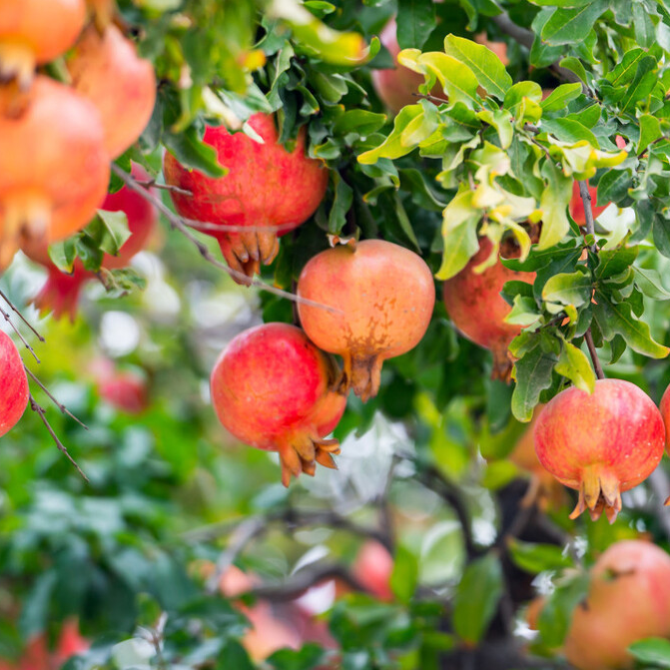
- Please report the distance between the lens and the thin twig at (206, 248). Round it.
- 79 centimetres.
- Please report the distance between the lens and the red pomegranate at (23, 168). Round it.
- 67 centimetres.
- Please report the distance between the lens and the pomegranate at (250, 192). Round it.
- 94 centimetres.
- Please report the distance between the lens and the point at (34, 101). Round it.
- 67 centimetres.
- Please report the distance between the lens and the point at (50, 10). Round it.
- 67 centimetres.
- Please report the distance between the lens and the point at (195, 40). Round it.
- 73 centimetres.
